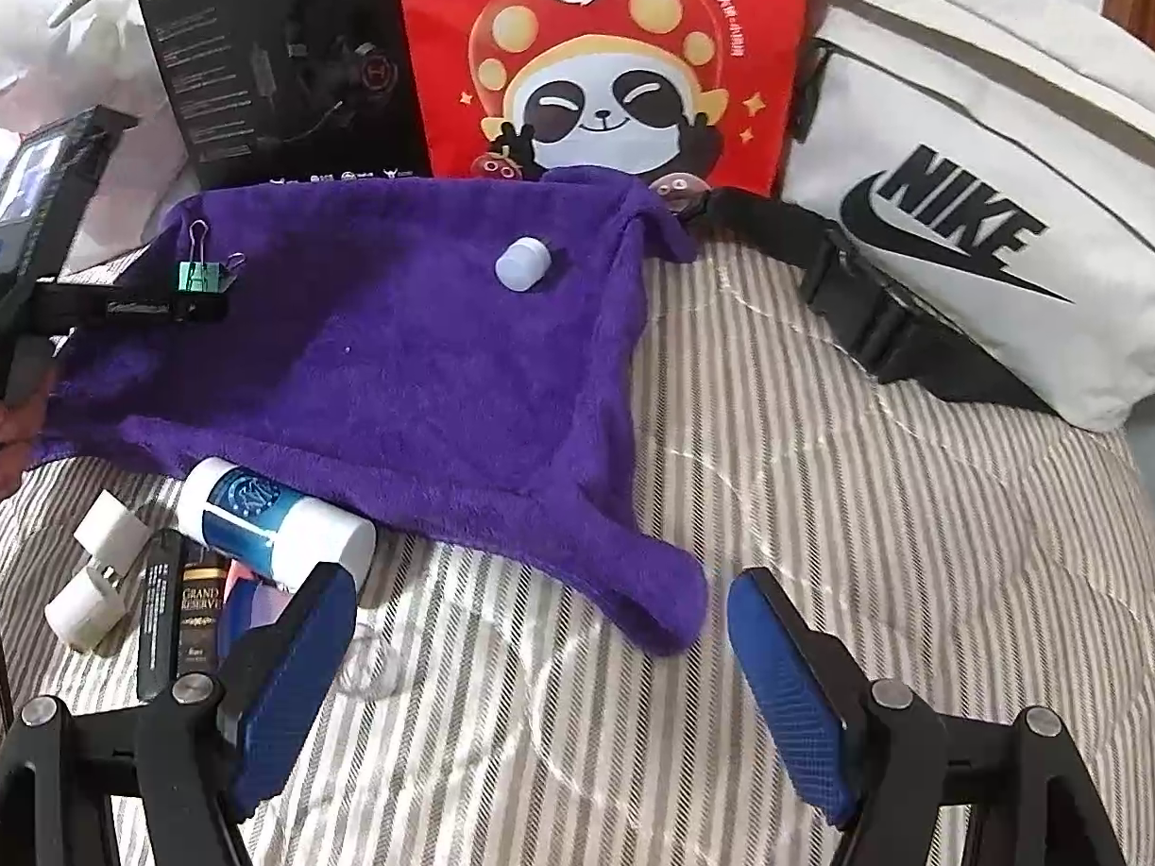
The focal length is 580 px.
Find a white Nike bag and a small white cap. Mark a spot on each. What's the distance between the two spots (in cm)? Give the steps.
White Nike bag: pixel (1005, 150), depth ≈ 19.5 cm
Small white cap: pixel (522, 265), depth ≈ 29.4 cm
Offset in the image plane ≈ 24.4 cm
Depth offset = 29.4 − 19.5 = 9.9 cm
Total distance = √(offset in the image plane² + depth offset²) = √(24.4² + 9.9²) = 26.3 cm
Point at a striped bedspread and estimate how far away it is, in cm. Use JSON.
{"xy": [518, 807], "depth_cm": 15.8}
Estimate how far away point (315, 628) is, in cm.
9.1
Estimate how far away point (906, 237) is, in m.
0.26
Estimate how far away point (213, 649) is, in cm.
18.7
